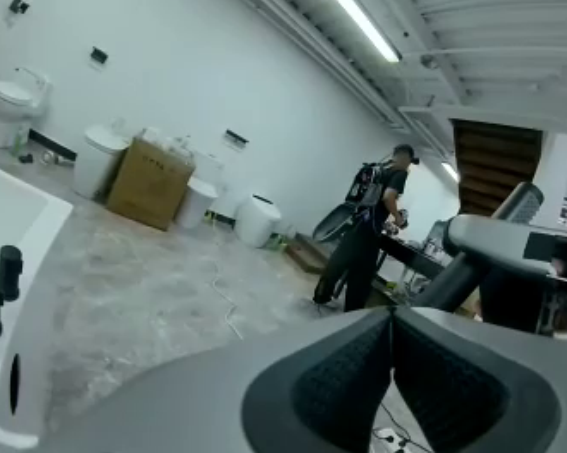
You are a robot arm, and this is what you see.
the spot at (438, 67) range from camera (feet):
6.6
the spot at (279, 268) range from camera (feet):
9.9
the spot at (241, 107) range from camera (feet):
10.4
the spot at (337, 98) range from camera (feet):
11.8
